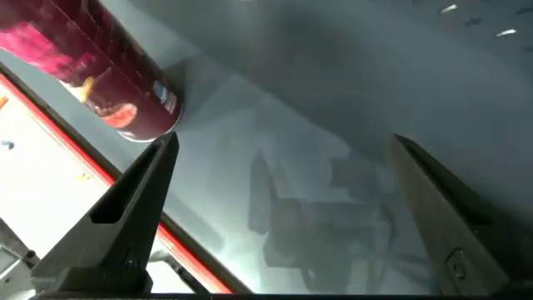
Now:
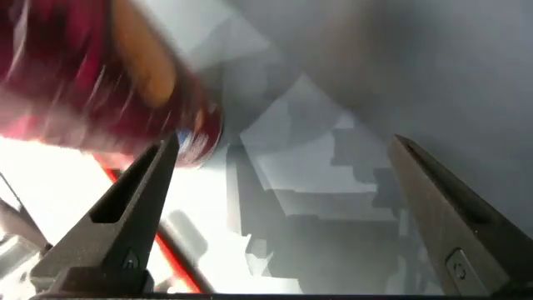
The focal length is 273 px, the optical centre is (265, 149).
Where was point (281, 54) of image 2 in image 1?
[211, 51]
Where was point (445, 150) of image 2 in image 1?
[328, 96]
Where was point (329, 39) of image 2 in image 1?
[243, 37]
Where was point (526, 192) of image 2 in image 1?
[383, 114]
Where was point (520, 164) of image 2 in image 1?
[377, 97]
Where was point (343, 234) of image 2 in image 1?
[264, 161]
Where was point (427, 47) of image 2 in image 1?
[310, 33]
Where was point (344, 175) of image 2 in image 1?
[261, 122]
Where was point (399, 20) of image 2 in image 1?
[290, 18]
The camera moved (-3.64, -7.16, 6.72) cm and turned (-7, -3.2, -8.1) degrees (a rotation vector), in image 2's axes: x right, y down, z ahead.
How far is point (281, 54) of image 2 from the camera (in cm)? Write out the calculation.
Match in image 1: (211, 51)
Lens distortion: small
With the camera's turn undone = (211, 51) rotated by (7, 3.2, 8.1) degrees = (242, 6)
Parallax in y = 6 − 54 = -48 px
Pixels from centre = 6 − 149 = -143 px
Depth = (focal length × move down − pixels from centre × move ahead) / parallax = (273 × (-7.16) − (-143) × 6.72) / (-48) = (-1954.68 − (-960.96)) / (-48) = -993.72 / (-48) = 20.7 cm
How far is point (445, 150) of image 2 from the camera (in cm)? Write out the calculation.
Match in image 1: (328, 96)
Lens distortion: small
With the camera's turn undone = (328, 96) rotated by (7, 3.2, 8.1) degrees = (356, 70)
Parallax in x = 356 − 445 = -89 px
Pixels from centre = 356 − 265 = 91 px
Depth = (focal length × move right − pixels from centre × move ahead) / parallax = (273 × (-3.64) − 91 × 6.72) / (-89) = (-993.72 − 611.52) / (-89) = -1605.24 / (-89) = 18.0 cm
